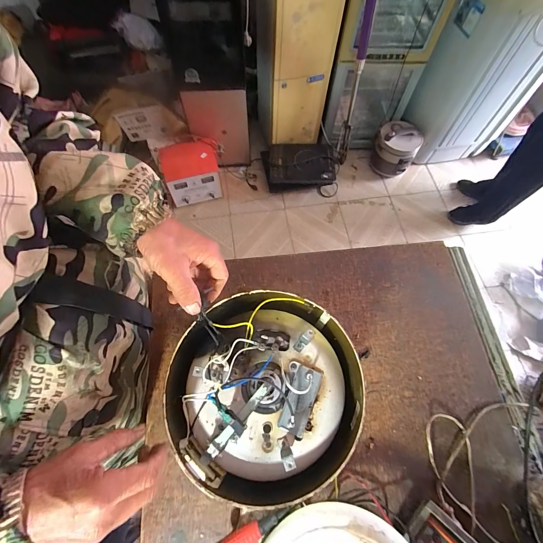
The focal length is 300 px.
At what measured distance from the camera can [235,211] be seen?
1.53m

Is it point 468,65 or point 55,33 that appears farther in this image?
point 55,33

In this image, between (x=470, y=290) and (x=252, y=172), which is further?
(x=252, y=172)

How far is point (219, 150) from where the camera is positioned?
1.50m

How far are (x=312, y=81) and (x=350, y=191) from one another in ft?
1.80

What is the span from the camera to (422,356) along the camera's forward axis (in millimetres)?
521

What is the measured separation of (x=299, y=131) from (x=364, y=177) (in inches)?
16.70

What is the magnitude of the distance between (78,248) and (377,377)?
0.49 metres

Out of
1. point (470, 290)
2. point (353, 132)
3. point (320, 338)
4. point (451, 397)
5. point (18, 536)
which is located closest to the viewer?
point (18, 536)

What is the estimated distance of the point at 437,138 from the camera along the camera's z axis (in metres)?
1.47

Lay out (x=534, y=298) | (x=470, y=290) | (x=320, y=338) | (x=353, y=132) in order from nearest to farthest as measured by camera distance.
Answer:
(x=320, y=338)
(x=470, y=290)
(x=534, y=298)
(x=353, y=132)

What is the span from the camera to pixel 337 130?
160.2cm

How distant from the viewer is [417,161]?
1.61 metres

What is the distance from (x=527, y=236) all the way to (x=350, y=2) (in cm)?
134.3

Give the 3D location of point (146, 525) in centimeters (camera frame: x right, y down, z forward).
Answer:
(-18.0, 36.5, 42.7)

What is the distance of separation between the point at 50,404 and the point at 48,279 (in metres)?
0.13

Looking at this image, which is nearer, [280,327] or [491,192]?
[280,327]

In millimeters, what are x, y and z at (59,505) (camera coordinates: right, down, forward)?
(-176, 194, 246)

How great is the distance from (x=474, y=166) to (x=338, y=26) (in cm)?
104.4

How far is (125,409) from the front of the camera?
0.40m

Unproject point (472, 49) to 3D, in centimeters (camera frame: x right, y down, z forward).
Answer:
(78.1, -86.6, 115.6)

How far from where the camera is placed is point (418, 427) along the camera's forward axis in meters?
0.48

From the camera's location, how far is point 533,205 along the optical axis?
4.764ft
